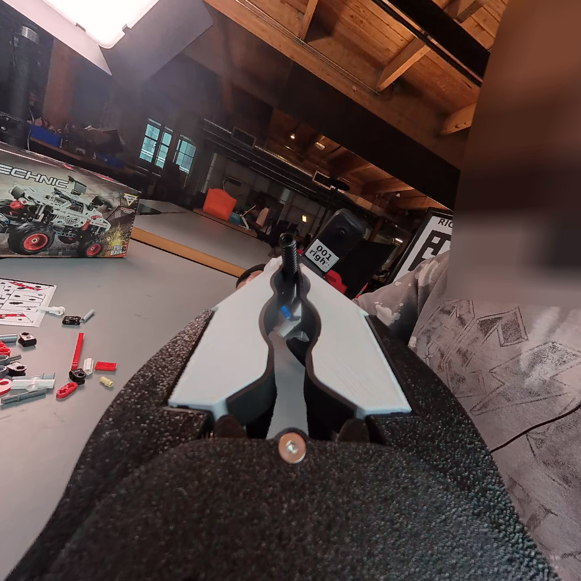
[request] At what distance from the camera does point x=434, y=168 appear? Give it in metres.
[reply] 4.115
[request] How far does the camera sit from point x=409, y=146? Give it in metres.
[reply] 3.946
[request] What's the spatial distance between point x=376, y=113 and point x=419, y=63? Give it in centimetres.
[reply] 69.9
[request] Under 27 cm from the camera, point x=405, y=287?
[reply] no
